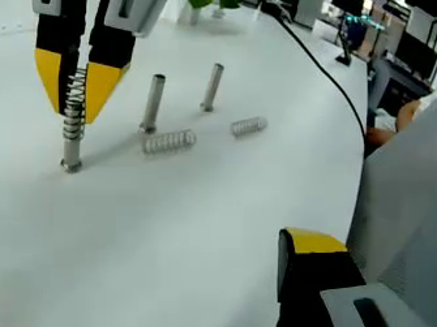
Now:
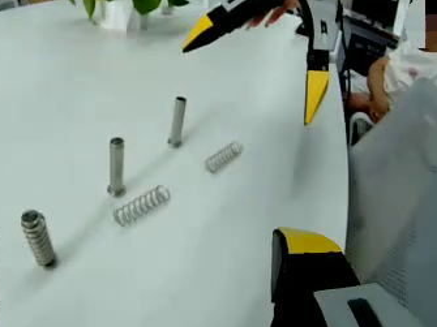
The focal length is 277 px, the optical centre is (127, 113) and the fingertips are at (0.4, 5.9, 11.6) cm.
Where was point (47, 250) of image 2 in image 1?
[76, 150]
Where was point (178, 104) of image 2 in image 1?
[215, 71]
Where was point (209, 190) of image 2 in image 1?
[231, 150]
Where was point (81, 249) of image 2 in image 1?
[105, 163]
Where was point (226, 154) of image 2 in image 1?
[251, 125]
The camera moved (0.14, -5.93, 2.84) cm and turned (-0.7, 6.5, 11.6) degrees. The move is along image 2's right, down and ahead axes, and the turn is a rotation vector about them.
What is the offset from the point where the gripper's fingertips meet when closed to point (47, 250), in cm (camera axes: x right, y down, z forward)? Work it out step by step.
In image 1: (76, 150)
Lens distortion: too large to triangulate
Depth ≈ 16.5 cm
Right of the camera ≈ -5.4 cm
Down from the camera ≈ 9.3 cm
From the fingertips = (right, down, depth) − fingertips = (-5.4, 9.3, 16.5) − (0.4, 5.9, 11.6) = (-5.8, 3.4, 4.9) cm
Would the fingertips close on that exact spot? no
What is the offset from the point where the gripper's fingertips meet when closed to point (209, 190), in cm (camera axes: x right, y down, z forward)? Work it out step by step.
In image 1: (231, 150)
Lens distortion: too large to triangulate
Depth ≈ 24.6 cm
Right of the camera ≈ 7.8 cm
Down from the camera ≈ 7.3 cm
From the fingertips = (right, down, depth) − fingertips = (7.8, 7.3, 24.6) − (0.4, 5.9, 11.6) = (7.4, 1.4, 13.0) cm
Would the fingertips close on that exact spot? no
